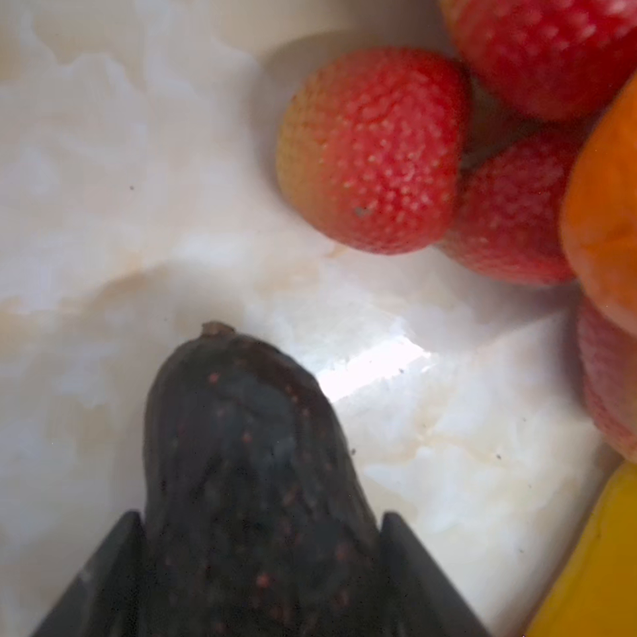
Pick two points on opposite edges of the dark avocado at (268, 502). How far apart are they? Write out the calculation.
Actual size ≈ 3.8 cm
Edges: (147, 502), (366, 502)
Size in pixels = 366 - 147 = 219 px
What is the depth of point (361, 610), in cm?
7.0
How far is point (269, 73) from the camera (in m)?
0.104
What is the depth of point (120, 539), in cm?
8.4
